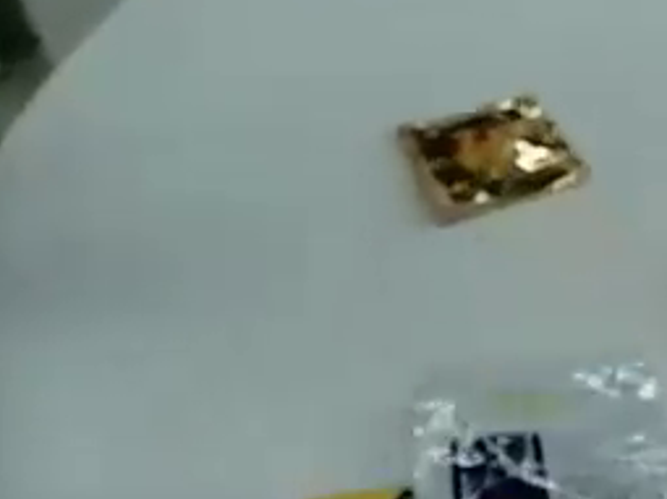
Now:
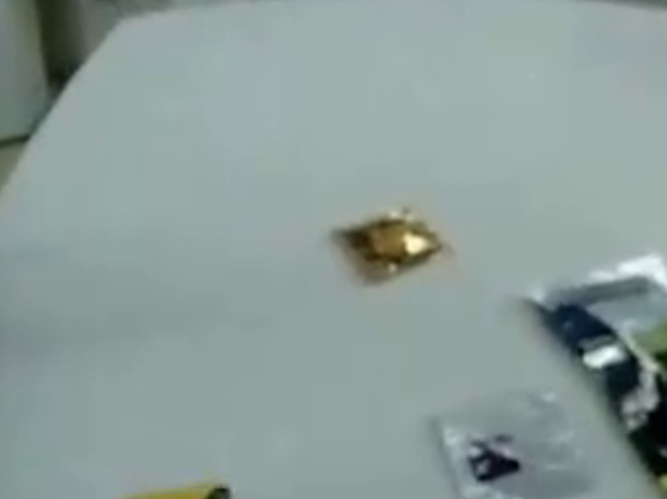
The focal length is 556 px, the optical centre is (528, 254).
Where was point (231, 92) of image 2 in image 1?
out of view
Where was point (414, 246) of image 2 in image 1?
[530, 161]
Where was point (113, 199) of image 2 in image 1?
[140, 92]
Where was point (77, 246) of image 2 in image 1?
[77, 156]
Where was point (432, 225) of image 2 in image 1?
[562, 131]
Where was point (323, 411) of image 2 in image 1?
[288, 472]
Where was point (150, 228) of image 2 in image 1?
[162, 128]
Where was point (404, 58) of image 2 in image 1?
out of view
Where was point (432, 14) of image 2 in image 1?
out of view
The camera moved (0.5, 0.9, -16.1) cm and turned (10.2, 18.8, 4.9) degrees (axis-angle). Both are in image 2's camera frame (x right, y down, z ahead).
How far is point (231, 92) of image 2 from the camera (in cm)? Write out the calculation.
Same point in image 1: out of view, so can't triangulate
Estimated depth: about 53.0 cm
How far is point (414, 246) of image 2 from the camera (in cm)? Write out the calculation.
Same point in image 1: (530, 161)
Lens distortion: small
Without the rotation = (530, 161) rotated by (-10.2, -18.8, -4.9) degrees = (338, 268)
Disparity in x = 338 - 414 = -76 px
Pixels from centre = 338 - 528 = -190 px
Depth = (focal length * move right - pixels from centre * move ahead) / disparity = (556 * 0.5 - (-190) * (-16.1)) / (-76) = (278 - 3059) / (-76) = -2781 / (-76) = 36.6 cm
